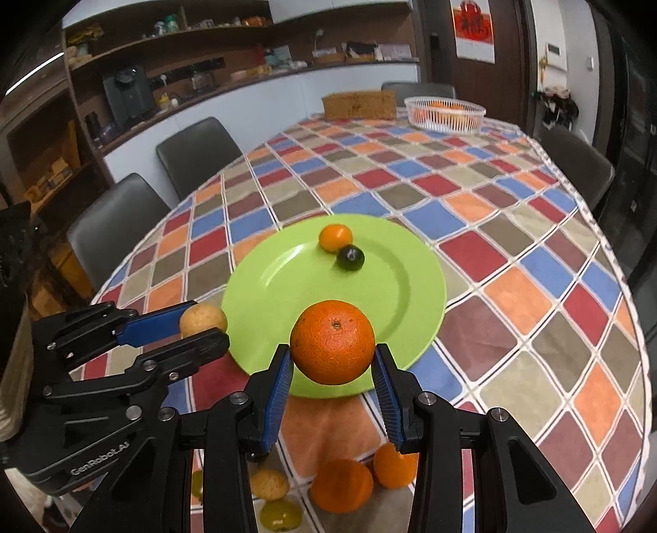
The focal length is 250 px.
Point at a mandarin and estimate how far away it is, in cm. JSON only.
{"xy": [331, 337], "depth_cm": 10.4}
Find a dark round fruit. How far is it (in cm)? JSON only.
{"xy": [350, 256], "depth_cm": 25.1}
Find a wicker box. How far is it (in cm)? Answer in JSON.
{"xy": [359, 104], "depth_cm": 69.9}
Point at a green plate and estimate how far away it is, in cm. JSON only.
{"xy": [286, 274], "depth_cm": 27.3}
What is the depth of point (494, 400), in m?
0.155
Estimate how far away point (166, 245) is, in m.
0.389
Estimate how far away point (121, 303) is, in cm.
30.7
